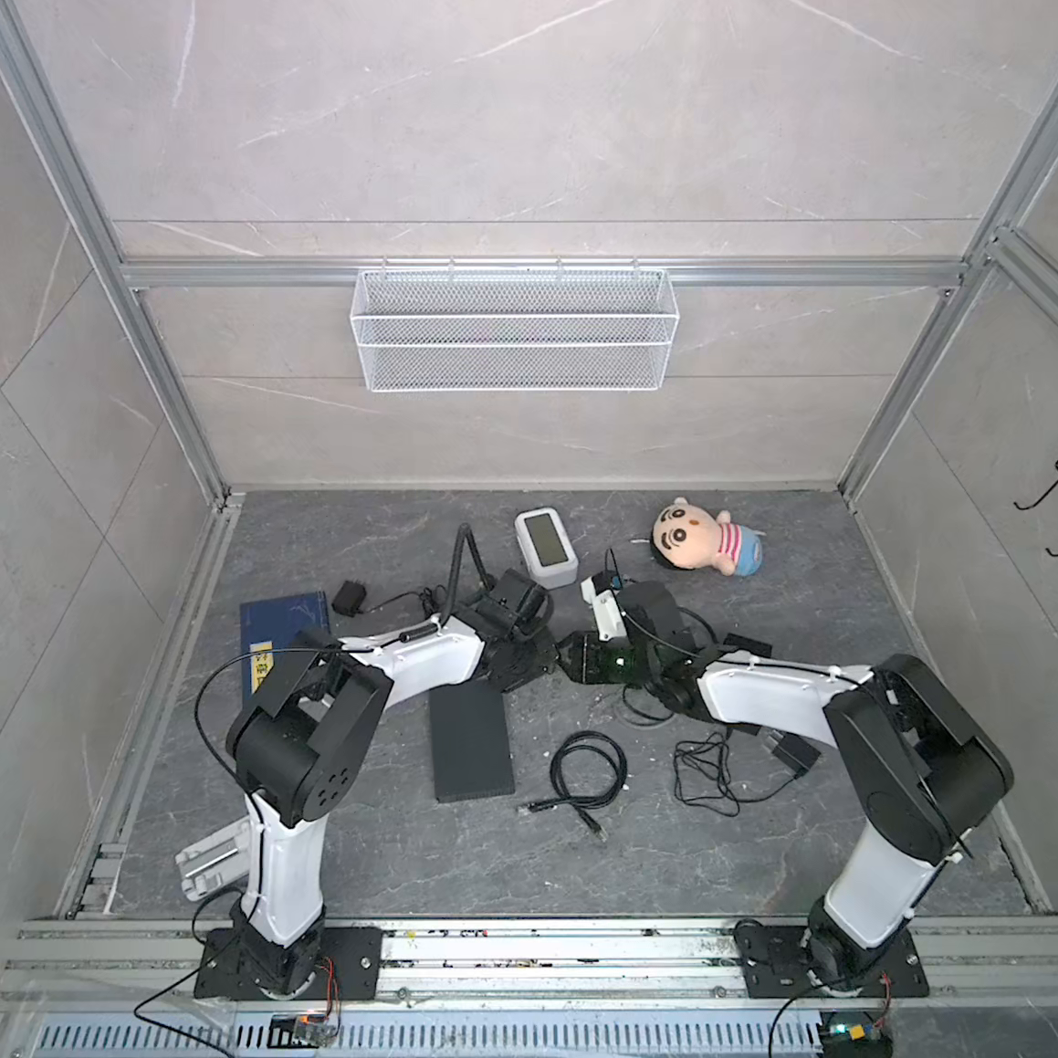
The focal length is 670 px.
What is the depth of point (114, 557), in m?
0.964
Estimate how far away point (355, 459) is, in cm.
122.8
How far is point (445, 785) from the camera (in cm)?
86.2
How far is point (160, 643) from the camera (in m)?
1.087
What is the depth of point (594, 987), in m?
0.737
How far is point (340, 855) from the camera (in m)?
0.829
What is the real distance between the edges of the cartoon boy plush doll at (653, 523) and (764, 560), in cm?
18.2
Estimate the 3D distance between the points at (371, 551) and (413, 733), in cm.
34.5
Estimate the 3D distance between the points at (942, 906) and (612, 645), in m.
0.493
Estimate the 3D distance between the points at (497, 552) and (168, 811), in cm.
60.6
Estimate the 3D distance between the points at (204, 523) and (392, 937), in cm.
81.3
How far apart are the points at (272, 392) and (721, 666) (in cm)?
83.3
